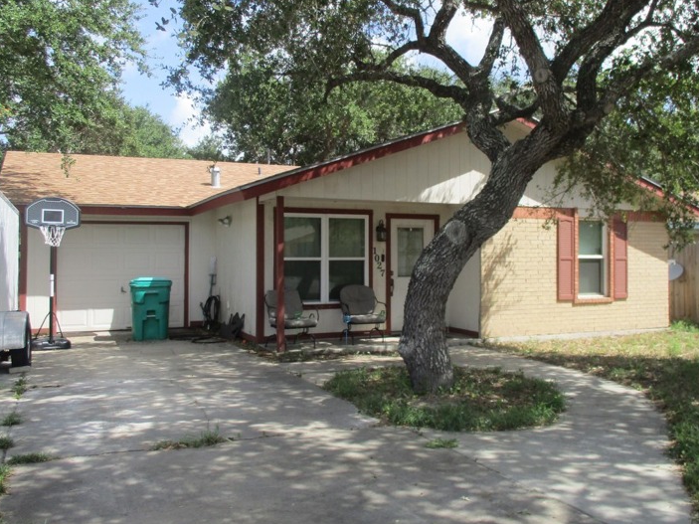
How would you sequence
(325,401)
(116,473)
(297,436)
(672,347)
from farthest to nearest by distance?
(672,347), (325,401), (297,436), (116,473)

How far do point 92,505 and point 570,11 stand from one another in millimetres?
9351

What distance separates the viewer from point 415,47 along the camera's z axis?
9960 mm

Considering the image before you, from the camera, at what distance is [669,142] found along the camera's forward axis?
9900 mm

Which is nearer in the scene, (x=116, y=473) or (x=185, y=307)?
(x=116, y=473)

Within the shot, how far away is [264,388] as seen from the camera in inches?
335

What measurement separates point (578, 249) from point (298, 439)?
29.8ft

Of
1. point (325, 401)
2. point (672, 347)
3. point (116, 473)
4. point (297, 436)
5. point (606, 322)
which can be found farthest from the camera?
point (606, 322)

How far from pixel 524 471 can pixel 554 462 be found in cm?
37

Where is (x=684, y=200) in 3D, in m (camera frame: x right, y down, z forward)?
(5.39, -0.99, 10.60)

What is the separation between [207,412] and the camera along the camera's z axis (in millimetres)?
7266

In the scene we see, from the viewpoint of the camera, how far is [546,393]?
25.4 feet

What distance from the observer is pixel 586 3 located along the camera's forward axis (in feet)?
32.5

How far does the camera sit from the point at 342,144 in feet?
83.3

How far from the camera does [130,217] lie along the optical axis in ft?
47.7

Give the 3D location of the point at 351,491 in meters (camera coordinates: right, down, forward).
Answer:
(0.02, 1.64, 4.84)

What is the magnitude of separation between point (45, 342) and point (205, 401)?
5.94 m

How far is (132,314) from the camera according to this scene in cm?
1340

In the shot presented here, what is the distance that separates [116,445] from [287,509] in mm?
2254

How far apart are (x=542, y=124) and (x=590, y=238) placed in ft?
22.0

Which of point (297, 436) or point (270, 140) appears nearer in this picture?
point (297, 436)

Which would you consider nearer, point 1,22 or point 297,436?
point 297,436

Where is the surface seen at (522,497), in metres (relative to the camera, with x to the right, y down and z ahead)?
(1.20, 1.63, 4.67)
